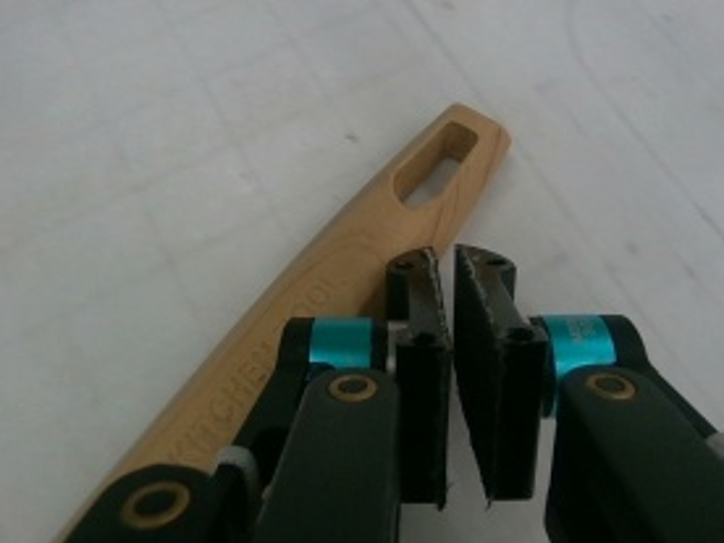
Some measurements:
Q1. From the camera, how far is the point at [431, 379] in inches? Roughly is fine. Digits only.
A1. 3

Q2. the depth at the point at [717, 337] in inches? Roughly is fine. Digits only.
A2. 4

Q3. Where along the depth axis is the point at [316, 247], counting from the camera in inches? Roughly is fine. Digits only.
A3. 4

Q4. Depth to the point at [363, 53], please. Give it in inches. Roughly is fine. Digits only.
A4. 5

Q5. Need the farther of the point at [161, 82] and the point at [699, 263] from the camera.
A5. point at [161, 82]

